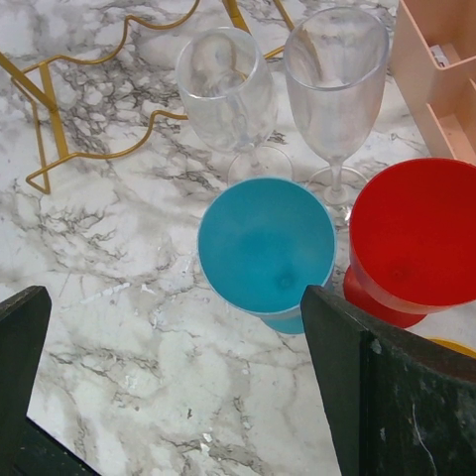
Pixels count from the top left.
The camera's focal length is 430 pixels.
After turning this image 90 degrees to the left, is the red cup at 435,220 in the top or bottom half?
Top.

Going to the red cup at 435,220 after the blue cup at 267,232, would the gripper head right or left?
Right.

